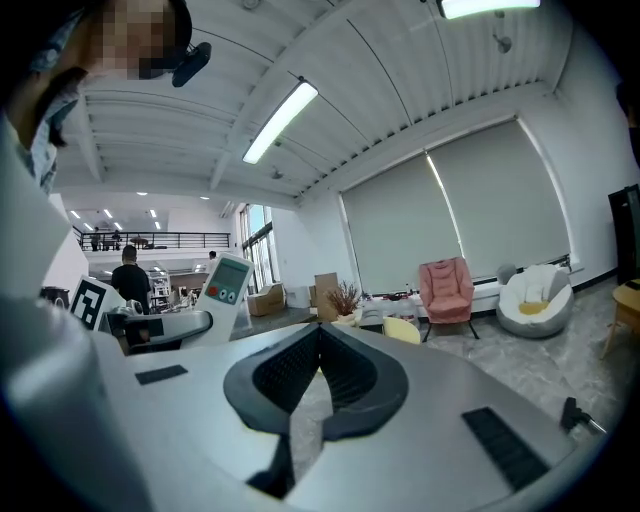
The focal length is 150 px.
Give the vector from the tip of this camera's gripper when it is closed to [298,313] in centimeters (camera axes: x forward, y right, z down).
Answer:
(297.3, -47.1, 127.6)

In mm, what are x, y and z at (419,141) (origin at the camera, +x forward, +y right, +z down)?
(1736, 1486, -1660)

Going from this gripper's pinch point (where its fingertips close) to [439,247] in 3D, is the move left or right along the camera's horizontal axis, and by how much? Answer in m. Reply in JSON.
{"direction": "right", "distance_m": 1.716}

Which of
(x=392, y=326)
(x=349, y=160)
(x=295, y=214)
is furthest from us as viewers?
(x=295, y=214)

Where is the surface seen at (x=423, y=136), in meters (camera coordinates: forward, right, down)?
(1.642, 1.508, -1.692)

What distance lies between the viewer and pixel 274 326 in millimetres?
2450

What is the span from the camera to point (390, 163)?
86.69 inches

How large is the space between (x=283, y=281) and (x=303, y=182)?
8.633 feet

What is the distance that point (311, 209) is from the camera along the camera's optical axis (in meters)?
3.31

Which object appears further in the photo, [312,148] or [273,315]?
[273,315]

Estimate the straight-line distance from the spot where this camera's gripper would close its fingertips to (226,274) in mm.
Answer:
154

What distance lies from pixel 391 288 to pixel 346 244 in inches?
43.37

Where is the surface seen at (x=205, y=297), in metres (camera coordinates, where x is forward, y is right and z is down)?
(0.168, -0.154, 0.061)

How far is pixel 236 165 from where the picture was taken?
2.00 metres

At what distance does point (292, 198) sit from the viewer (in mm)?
3476

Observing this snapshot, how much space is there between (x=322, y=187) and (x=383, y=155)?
132.3 cm

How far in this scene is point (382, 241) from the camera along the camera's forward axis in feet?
8.00

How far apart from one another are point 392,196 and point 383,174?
17.82 inches

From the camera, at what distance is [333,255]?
294.5cm

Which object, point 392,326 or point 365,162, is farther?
point 365,162

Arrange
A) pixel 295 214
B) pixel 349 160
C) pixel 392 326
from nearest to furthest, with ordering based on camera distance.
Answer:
1. pixel 392 326
2. pixel 349 160
3. pixel 295 214

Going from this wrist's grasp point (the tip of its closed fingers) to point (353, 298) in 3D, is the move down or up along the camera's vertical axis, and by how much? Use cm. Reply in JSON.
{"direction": "down", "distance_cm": 21.5}

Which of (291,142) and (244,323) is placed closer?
(291,142)

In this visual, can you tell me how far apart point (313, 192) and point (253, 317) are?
10.227 ft

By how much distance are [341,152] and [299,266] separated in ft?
8.52

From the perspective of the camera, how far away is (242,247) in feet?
20.97

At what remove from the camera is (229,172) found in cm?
210.6
